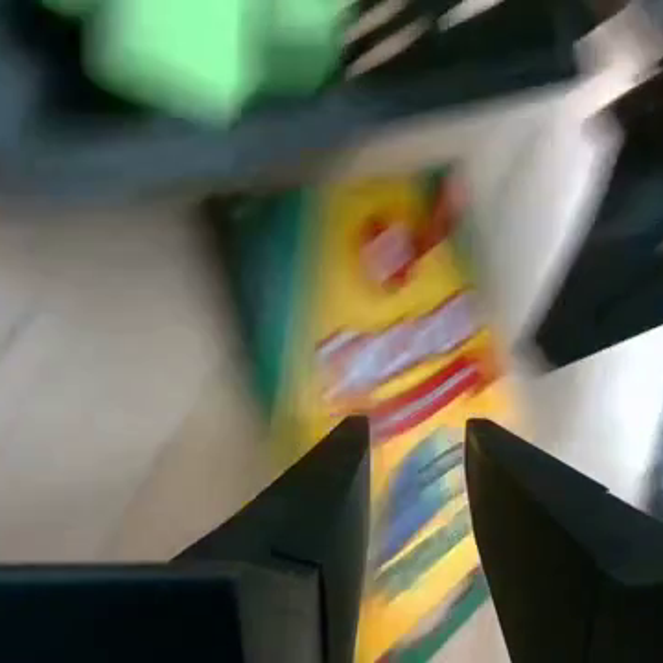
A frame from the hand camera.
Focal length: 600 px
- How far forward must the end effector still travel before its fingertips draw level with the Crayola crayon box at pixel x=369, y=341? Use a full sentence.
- For the fingertips to be even with the Crayola crayon box at pixel x=369, y=341, the arm must advance 21 mm.
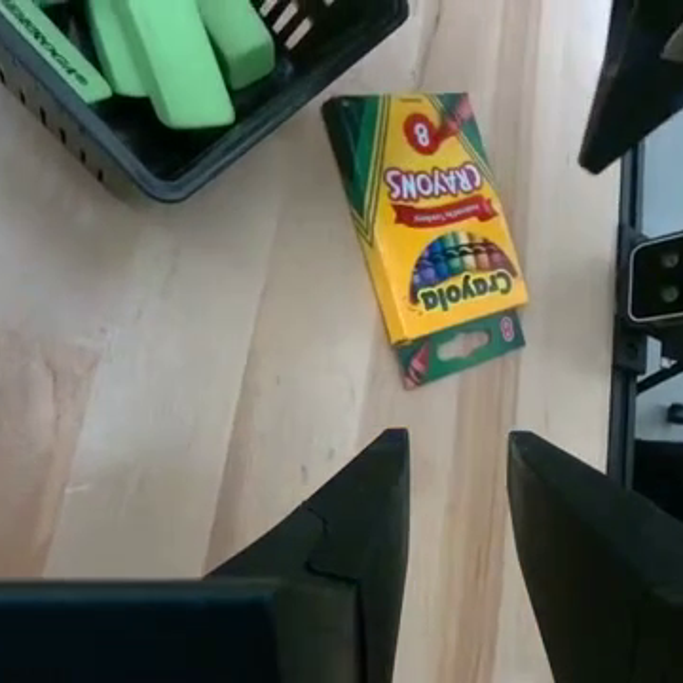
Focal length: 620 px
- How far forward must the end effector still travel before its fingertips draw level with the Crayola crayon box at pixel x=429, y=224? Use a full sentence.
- For the fingertips to be even with the Crayola crayon box at pixel x=429, y=224, the arm must advance 151 mm.
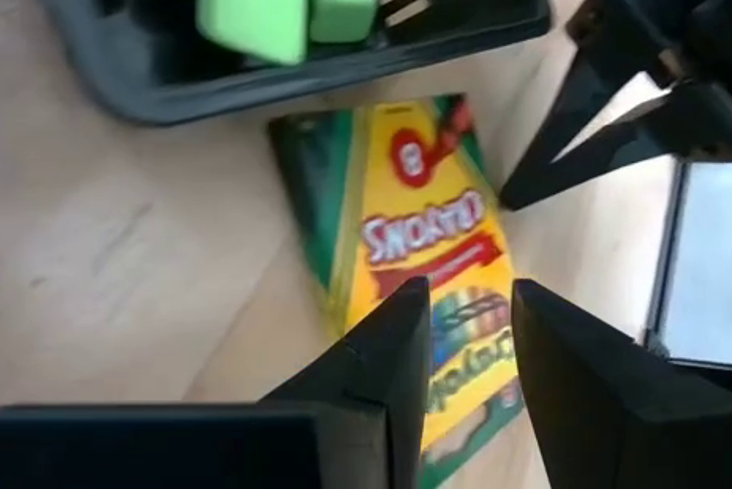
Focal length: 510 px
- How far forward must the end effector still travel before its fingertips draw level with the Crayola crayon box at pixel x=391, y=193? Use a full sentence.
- For the fingertips to be even with the Crayola crayon box at pixel x=391, y=193, the arm must advance 42 mm.
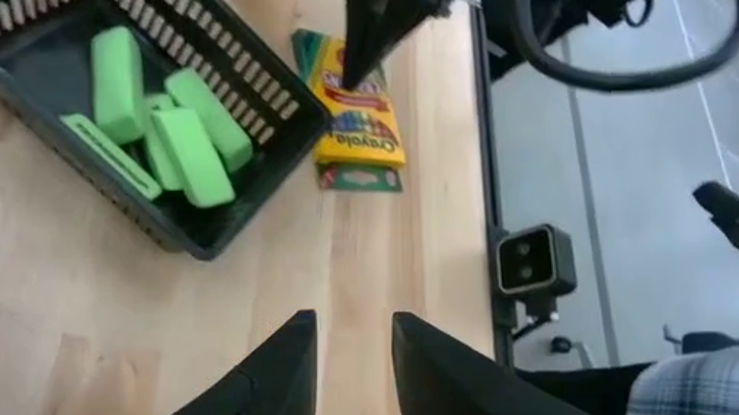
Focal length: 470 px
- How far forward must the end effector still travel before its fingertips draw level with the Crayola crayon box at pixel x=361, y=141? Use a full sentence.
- For the fingertips to be even with the Crayola crayon box at pixel x=361, y=141, the arm must advance 221 mm.
